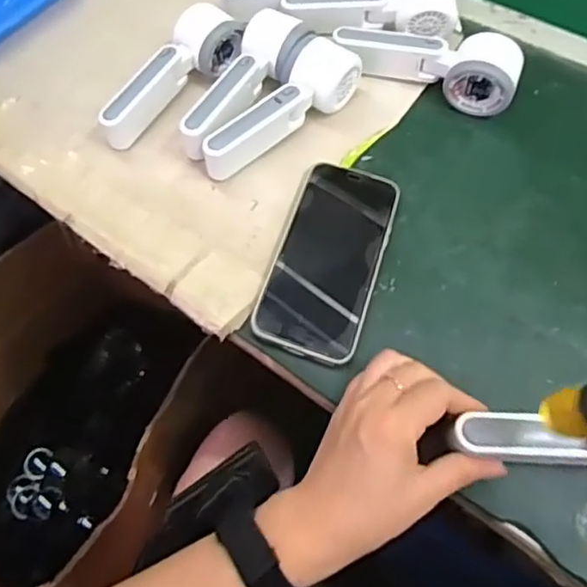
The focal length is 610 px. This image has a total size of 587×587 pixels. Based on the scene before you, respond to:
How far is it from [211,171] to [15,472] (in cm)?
64.4

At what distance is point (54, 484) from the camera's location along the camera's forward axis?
0.917 m

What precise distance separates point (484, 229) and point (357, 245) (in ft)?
0.347

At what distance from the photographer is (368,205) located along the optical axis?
48.8 centimetres

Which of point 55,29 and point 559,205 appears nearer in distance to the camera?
point 559,205

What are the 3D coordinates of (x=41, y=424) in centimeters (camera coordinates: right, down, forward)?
(-38.9, 19.1, 96.5)

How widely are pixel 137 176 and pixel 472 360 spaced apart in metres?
0.302

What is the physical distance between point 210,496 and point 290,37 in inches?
14.83

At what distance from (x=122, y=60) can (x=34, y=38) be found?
0.100 metres

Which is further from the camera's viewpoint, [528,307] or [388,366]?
[528,307]

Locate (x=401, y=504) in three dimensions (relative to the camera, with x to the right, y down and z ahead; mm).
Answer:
(59, 114, 389)

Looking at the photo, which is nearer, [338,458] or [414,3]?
[338,458]

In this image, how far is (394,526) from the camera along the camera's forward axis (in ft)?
1.277

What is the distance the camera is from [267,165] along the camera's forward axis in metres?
0.520

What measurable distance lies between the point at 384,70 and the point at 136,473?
48.8 centimetres

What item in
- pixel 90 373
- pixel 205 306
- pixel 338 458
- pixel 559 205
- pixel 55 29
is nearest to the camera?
pixel 338 458

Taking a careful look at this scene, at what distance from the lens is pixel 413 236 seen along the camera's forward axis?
495mm

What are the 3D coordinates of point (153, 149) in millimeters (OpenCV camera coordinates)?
(-127, -130, 525)

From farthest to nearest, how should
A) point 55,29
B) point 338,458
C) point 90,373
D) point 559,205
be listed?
1. point 90,373
2. point 55,29
3. point 559,205
4. point 338,458

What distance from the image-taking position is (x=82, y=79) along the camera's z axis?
55.7cm

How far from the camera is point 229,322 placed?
0.464m

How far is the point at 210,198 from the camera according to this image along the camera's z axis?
502 mm

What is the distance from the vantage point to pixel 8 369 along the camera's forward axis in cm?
93.1
